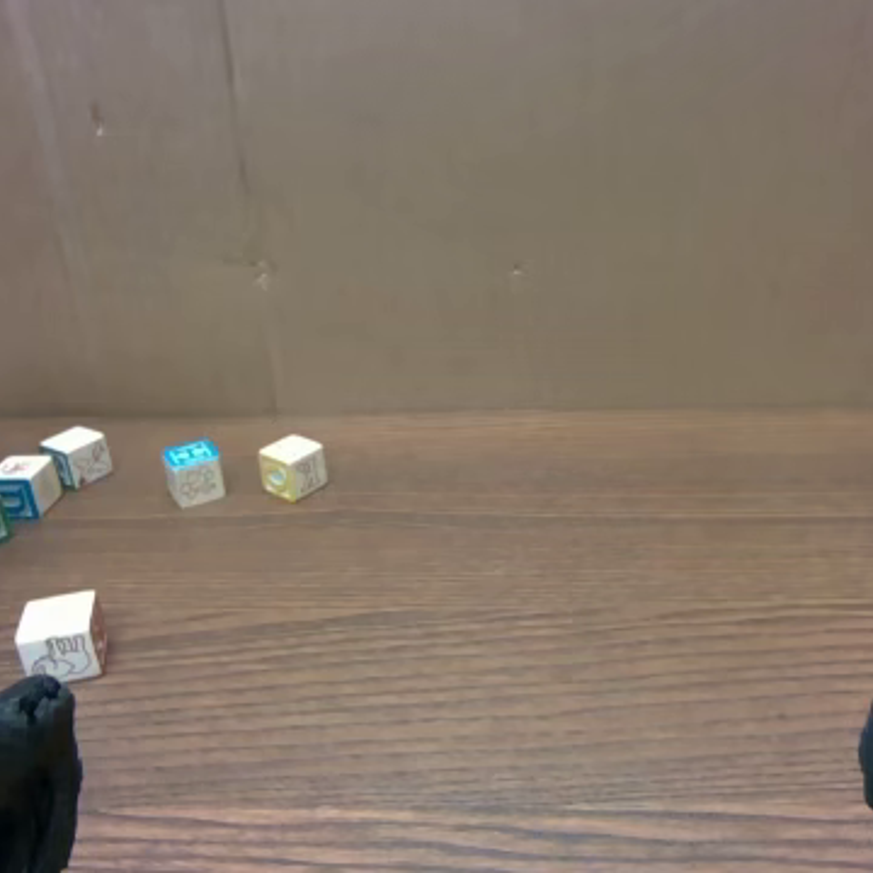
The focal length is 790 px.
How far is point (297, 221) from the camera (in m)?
0.579
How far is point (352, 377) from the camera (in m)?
0.632
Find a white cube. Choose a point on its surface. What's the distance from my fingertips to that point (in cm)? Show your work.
Where the fingertips would meet: pixel (486, 722), depth ≈ 9.5 cm
White cube: pixel (23, 481), depth ≈ 48.5 cm
Forward = object depth − fingertip depth = 48.5 − 9.5 = 39.0 cm
Right of the fingertips ≈ -28.8 cm
Down from the fingertips ≈ -0.5 cm
Straight-line distance = √(forward² + right² + down²) = √(39.0² + (-28.8)² + (-0.5)²) = 48.5 cm
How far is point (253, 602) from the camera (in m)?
0.413
